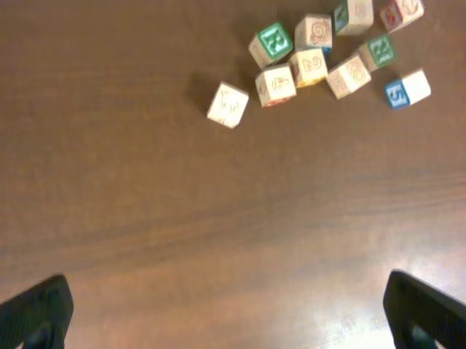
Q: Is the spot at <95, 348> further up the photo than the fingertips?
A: no
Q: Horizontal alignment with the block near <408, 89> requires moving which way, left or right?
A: right
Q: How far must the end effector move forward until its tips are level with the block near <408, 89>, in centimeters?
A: 29.1 cm
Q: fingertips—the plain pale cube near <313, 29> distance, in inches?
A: 12.4 in
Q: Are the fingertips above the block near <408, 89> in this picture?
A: no
